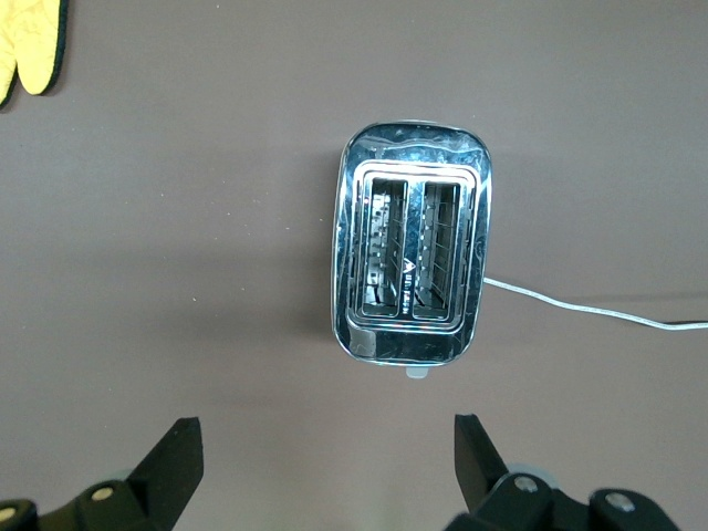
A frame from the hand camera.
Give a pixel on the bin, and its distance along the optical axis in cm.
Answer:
No bin in this image
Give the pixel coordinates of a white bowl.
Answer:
Can't see any white bowl
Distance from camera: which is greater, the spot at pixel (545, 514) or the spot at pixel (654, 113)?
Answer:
spot at pixel (654, 113)
